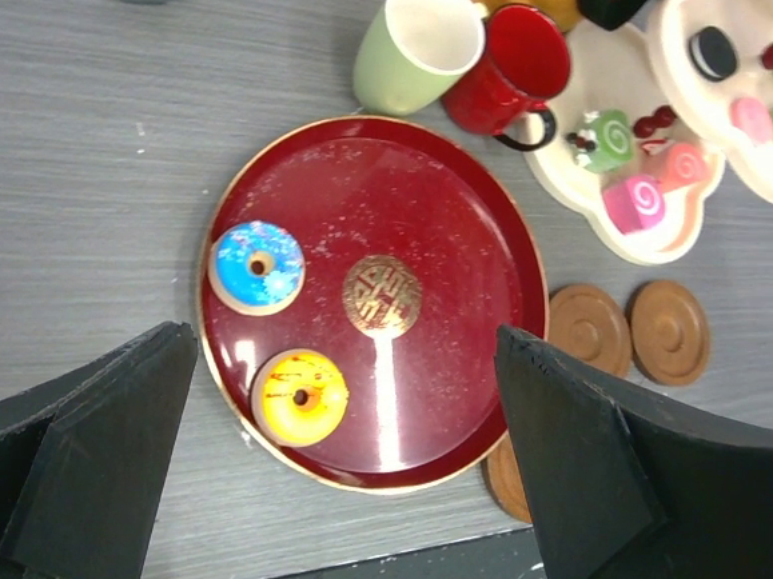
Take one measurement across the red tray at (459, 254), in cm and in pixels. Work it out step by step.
Physical size ≈ 29.8 cm
Edges: (302, 471), (434, 133)
Apparent size = √((434 - 302)² + (471 - 133)²) = 363 px
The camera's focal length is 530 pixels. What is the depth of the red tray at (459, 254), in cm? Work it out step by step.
Distance = focal length · physical size / apparent size = 530 · 29.8 / 363 = 43.5 cm
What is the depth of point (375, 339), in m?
0.43
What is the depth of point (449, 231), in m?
0.47
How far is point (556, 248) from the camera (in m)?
0.52
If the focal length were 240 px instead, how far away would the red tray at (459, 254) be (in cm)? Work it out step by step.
Distance = focal length · physical size / apparent size = 240 · 29.8 / 363 = 19.7 cm
